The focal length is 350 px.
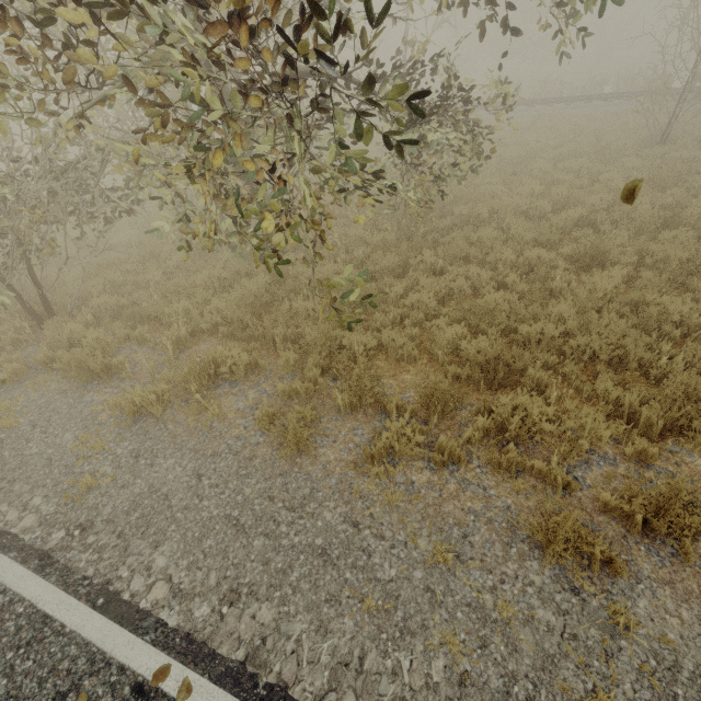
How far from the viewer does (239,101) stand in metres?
3.10

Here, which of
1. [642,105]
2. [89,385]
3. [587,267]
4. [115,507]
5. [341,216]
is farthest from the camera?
[642,105]

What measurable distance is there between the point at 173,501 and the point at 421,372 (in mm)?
3730

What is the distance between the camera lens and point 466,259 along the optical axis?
8.14 meters

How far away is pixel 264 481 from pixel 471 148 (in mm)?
7294

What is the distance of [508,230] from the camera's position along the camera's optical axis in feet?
28.1

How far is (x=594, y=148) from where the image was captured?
44.6 ft

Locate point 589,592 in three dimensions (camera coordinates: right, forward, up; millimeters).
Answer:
(2050, 3002, -2069)

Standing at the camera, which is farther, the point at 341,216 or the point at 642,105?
the point at 642,105

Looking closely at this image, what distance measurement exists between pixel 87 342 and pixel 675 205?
14223 mm

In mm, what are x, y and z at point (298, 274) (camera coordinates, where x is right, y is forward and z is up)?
(-1190, 8016, 1741)

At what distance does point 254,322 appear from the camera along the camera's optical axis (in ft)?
21.9

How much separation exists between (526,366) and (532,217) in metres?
6.34

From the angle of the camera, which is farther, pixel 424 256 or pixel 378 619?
pixel 424 256

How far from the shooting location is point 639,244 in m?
7.29

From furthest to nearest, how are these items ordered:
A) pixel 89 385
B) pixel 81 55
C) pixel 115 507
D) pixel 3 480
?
pixel 89 385
pixel 3 480
pixel 115 507
pixel 81 55

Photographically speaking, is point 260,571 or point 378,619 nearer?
point 378,619

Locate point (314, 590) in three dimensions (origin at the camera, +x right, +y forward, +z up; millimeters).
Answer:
(-325, 3201, -2196)

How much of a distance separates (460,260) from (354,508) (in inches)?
245

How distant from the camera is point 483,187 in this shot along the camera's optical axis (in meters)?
11.4

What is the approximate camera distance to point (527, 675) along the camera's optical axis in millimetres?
2645

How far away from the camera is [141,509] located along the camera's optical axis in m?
3.98

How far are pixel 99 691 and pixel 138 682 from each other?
0.29 metres
